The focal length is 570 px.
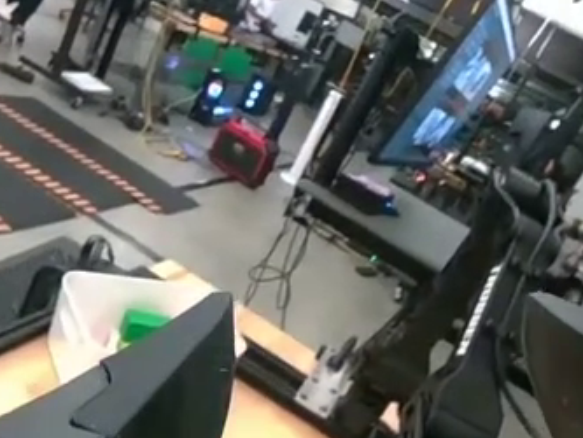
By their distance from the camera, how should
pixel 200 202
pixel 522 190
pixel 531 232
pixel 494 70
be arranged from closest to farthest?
pixel 531 232 → pixel 522 190 → pixel 494 70 → pixel 200 202

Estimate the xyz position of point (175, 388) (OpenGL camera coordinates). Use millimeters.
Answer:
(-16, -23, -77)

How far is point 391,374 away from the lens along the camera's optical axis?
690mm

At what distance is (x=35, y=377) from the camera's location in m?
0.60

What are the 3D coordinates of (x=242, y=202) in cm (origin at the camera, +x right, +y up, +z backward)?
(-35.4, 12.1, -422.0)

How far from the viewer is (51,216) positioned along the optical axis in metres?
2.78

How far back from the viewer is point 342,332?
3.09 metres

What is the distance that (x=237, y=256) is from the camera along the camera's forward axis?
3347 millimetres

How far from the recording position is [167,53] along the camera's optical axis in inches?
199.08

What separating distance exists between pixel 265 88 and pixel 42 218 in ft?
9.33

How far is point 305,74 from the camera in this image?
16.482ft

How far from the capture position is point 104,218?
3.01 meters

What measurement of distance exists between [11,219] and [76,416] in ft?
9.17

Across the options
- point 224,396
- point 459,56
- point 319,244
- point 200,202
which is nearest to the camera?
point 224,396

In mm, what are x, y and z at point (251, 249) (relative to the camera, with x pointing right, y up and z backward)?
(-243, -191, -3535)

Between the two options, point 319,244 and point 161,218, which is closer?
point 161,218

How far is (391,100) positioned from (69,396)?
1.30 meters

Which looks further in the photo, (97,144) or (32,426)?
(97,144)

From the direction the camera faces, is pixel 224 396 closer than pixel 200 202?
Yes

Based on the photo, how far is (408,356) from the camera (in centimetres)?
67.7

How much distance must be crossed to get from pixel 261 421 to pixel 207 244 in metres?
2.64

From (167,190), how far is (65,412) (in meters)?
3.77

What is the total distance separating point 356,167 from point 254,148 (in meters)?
3.16
